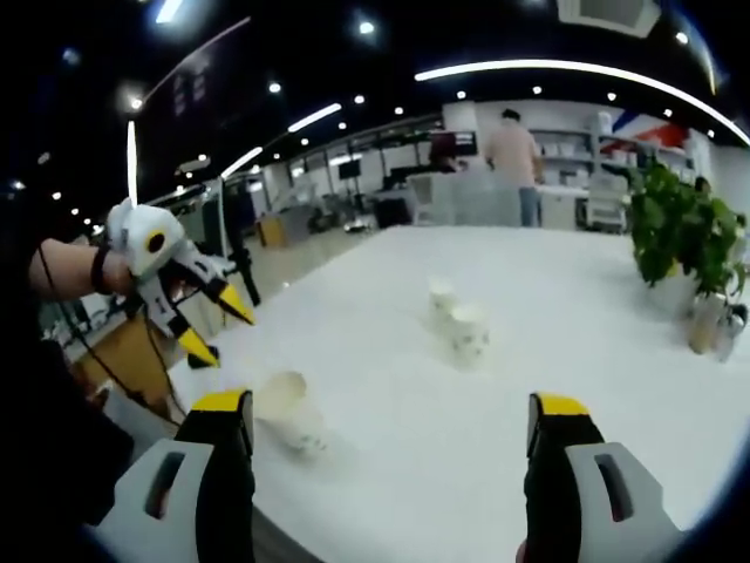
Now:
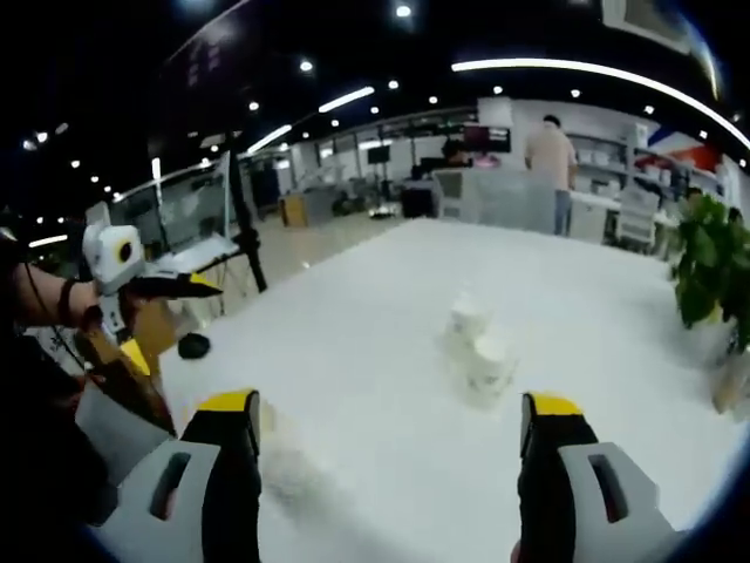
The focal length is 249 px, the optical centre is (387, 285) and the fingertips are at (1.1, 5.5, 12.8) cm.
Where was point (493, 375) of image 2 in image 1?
[470, 335]
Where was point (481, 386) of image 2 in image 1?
[462, 346]
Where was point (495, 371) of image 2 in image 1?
[471, 330]
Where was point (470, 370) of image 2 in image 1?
[452, 337]
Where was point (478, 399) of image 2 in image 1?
[462, 360]
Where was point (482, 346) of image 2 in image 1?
[458, 313]
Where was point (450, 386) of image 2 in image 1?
[438, 355]
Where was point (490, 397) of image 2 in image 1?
[472, 355]
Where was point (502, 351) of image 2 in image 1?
[475, 315]
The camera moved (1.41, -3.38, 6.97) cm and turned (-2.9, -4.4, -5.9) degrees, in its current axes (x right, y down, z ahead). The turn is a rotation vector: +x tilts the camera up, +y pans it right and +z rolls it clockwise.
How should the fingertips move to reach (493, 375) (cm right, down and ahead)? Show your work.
Match in image 1: (470, 335)
Lens distortion: too large to triangulate
Depth ~ 24.4 cm
Right of the camera ~ 11.7 cm
Down from the camera ~ 9.9 cm
From the fingertips = (right, down, depth) - fingertips = (11.7, 9.9, 24.4) - (1.1, 5.5, 12.8) = (10.6, 4.4, 11.6) cm
Between the fingers? no
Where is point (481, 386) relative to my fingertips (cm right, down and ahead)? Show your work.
Match in image 1: (462, 346)
Lens distortion: too large to triangulate
Depth ~ 25.7 cm
Right of the camera ~ 10.8 cm
Down from the camera ~ 11.6 cm
From the fingertips = (right, down, depth) - fingertips = (10.8, 11.6, 25.7) - (1.1, 5.5, 12.8) = (9.7, 6.1, 12.9) cm
Between the fingers? no
